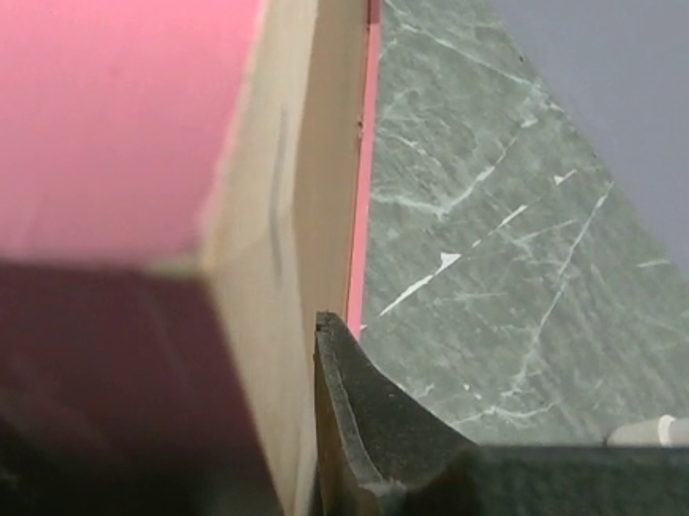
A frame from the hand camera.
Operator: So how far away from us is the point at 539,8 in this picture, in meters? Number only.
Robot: 0.675
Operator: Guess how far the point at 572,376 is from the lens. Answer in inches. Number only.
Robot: 20.3
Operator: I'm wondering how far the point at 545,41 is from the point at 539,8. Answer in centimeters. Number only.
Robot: 3.2
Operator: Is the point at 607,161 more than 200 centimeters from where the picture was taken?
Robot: No.
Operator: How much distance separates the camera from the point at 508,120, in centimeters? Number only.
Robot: 62.0
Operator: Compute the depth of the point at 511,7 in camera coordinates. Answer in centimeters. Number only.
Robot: 69.2
